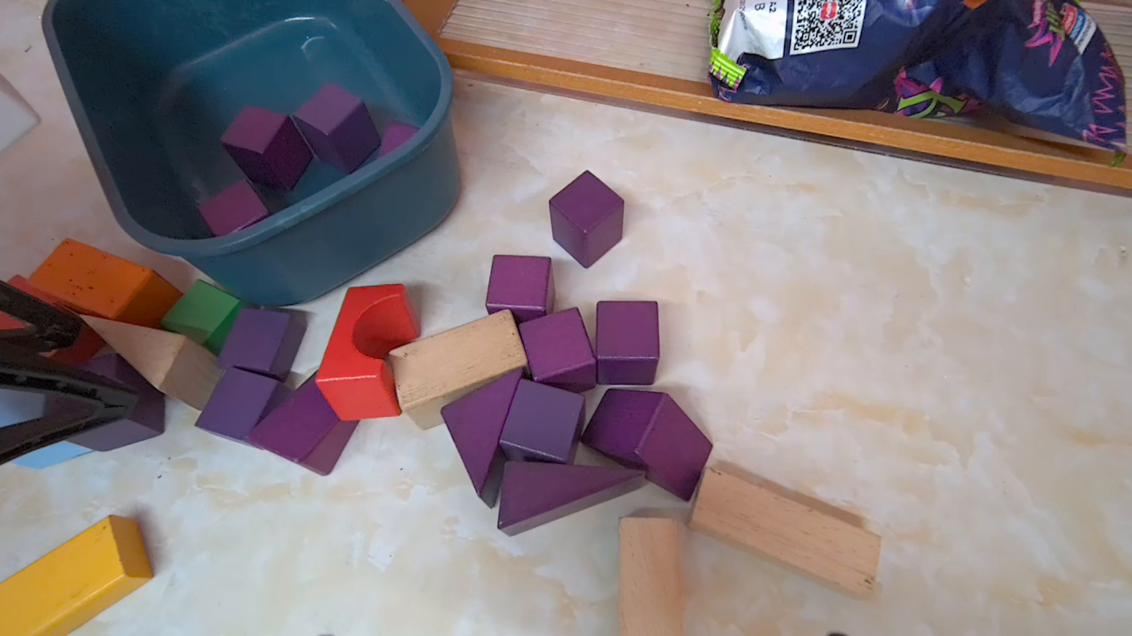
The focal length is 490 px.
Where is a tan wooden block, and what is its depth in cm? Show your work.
Pixel: (748, 513)
Edge pixels: (775, 562), (803, 496)
Span in pixels = sqrt((803 - 775)**2 + (562 - 496)**2) = 72 px
Actual span ~ 2.9 cm
Depth = focal length * actual span / span in pixels = 490 * 2.9 / 72 = 19.7 cm
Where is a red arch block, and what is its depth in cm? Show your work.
Pixel: (378, 324)
Edge pixels: (352, 420), (384, 285)
Span in pixels = sqrt((384 - 352)**2 + (420 - 285)**2) = 139 px
Actual span ~ 6.4 cm
Depth = focal length * actual span / span in pixels = 490 * 6.4 / 139 = 22.6 cm
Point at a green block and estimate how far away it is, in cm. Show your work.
Pixel: (208, 308)
Edge pixels: (178, 301), (230, 330)
Span in pixels = sqrt((230 - 178)**2 + (330 - 301)**2) = 60 px
Actual span ~ 3.3 cm
Depth = focal length * actual span / span in pixels = 490 * 3.3 / 60 = 26.9 cm
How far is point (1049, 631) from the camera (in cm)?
20.1
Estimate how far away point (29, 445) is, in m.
0.176
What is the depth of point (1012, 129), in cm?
28.3
